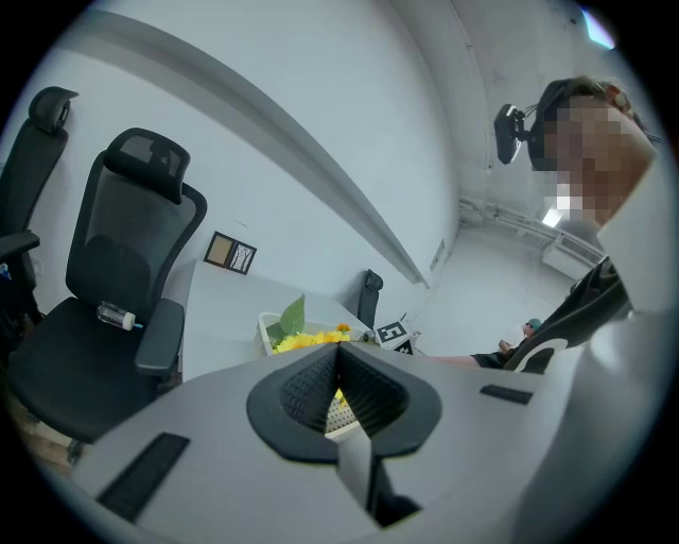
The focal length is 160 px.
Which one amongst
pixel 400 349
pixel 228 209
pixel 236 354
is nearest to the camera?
pixel 400 349

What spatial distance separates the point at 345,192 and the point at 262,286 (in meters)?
0.766

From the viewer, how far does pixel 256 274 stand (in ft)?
2.780

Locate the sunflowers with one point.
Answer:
[309, 341]

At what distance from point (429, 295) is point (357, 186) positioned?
9.338 feet

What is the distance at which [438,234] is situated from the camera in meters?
2.101

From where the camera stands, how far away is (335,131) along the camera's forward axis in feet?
2.126

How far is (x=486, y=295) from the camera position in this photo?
2247 mm

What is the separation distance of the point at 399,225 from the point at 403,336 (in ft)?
4.024

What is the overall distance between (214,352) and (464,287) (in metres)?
3.482

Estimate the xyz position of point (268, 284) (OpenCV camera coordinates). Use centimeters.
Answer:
(-39.3, 9.5, 85.6)

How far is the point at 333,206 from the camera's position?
100.7 cm

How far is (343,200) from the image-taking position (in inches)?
40.66

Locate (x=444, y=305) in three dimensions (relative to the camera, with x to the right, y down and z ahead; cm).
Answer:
(199.8, 72.7, 268.7)

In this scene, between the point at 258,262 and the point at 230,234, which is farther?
the point at 258,262

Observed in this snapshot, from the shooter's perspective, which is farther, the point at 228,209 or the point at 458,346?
the point at 458,346

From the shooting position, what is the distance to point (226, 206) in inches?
24.61

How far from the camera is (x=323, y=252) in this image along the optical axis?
1.099 metres
